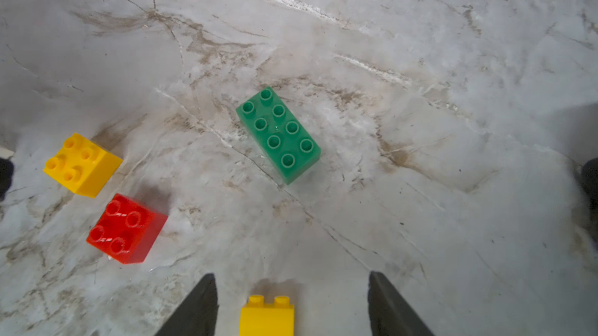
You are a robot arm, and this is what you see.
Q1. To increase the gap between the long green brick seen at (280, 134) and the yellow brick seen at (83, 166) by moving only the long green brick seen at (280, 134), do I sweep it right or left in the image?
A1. Right

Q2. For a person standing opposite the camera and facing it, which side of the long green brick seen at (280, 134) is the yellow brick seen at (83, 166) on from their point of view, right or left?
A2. Right

